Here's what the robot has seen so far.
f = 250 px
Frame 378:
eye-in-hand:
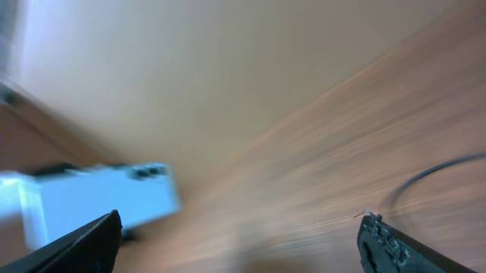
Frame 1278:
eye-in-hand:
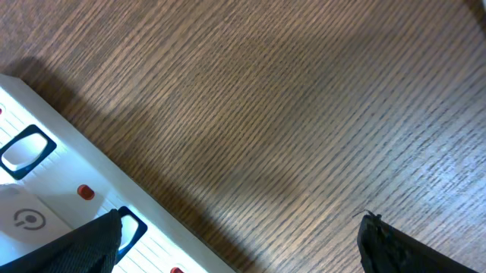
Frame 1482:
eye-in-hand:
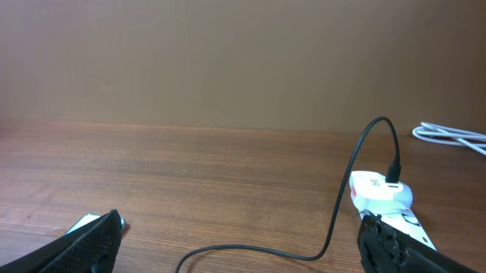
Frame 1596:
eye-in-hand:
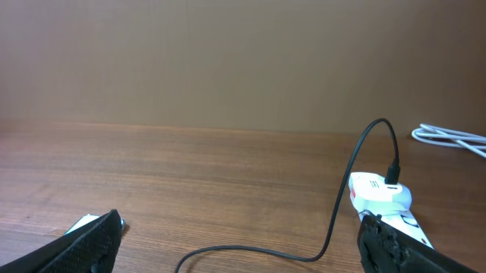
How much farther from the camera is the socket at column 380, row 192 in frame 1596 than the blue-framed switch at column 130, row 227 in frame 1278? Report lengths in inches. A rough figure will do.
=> 8 in
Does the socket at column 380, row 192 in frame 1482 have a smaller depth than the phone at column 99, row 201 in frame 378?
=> no
